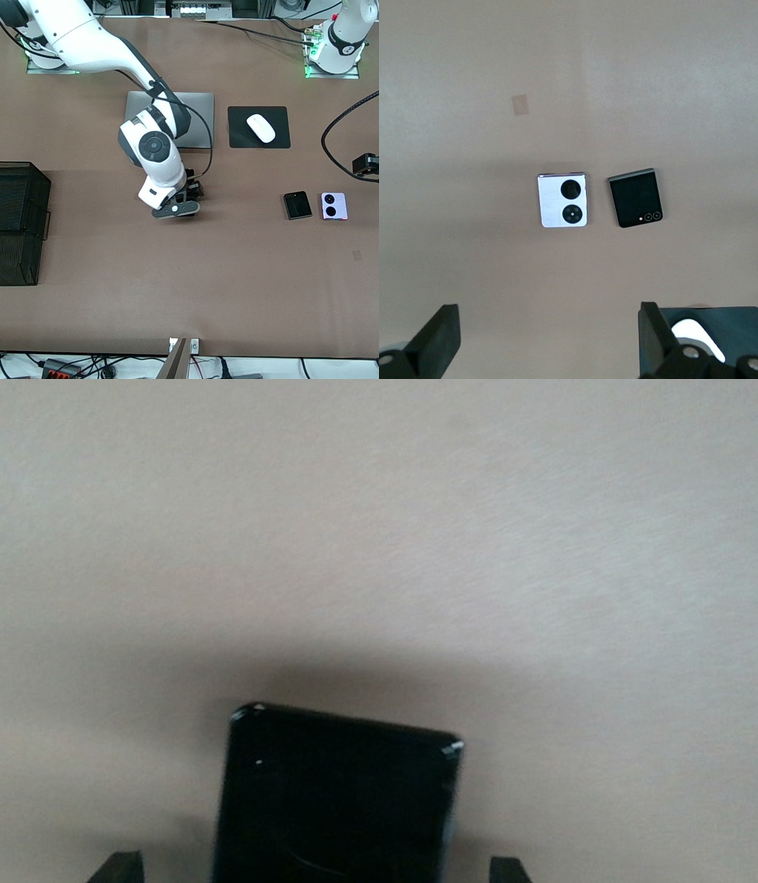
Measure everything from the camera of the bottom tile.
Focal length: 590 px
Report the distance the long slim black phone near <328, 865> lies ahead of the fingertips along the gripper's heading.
That'd be 15 mm.
